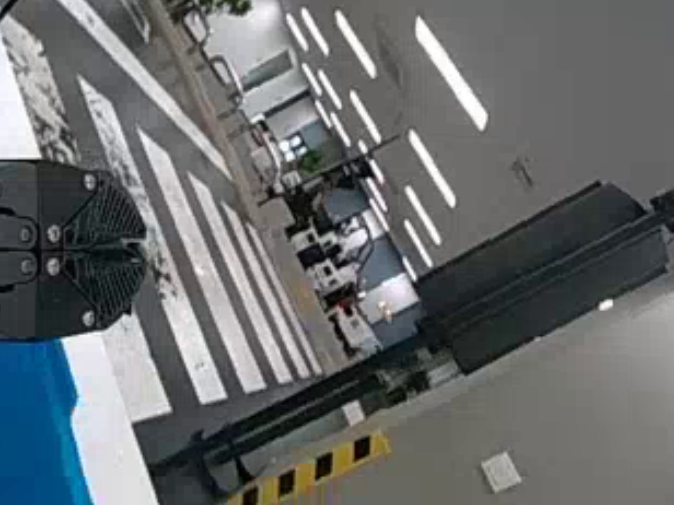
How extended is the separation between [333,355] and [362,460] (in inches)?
207.92

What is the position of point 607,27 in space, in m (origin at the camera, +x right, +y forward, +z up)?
(1.361, 2.505, 1.147)

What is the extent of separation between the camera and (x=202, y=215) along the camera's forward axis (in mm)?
4265

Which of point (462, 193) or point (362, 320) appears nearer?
point (462, 193)

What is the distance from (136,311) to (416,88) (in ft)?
14.77

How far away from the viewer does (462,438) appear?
82.21 inches

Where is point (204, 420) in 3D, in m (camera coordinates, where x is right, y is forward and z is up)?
(-0.678, 2.375, -0.858)

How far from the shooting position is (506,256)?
1564 mm

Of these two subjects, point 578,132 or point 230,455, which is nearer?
point 230,455

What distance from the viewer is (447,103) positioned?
507.7 cm

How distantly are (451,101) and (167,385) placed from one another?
158.29 inches

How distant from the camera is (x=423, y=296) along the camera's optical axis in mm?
1575

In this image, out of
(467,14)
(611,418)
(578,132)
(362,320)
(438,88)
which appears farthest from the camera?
(362,320)

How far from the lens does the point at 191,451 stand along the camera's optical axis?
1.47 m

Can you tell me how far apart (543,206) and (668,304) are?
2262 millimetres

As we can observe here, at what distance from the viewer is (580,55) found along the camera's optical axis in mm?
2795

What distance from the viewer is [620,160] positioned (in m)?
2.97

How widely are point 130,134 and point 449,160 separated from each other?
12.791 ft

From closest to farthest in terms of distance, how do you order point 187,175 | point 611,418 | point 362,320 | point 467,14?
1. point 611,418
2. point 467,14
3. point 187,175
4. point 362,320

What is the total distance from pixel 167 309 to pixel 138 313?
1.132ft

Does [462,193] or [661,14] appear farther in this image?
[462,193]

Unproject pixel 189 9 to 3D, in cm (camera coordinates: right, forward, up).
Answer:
(-237.6, 735.8, 390.4)

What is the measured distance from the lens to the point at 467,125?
4.89 metres
